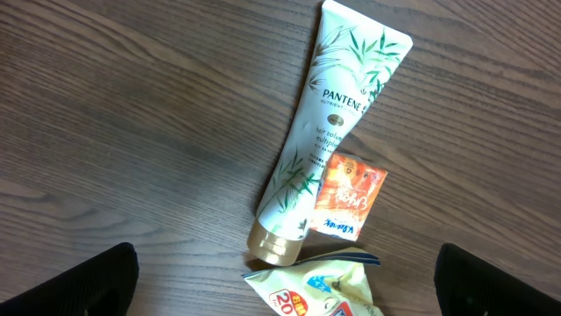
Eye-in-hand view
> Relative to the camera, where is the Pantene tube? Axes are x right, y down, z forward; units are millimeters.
(60, -82, 212)
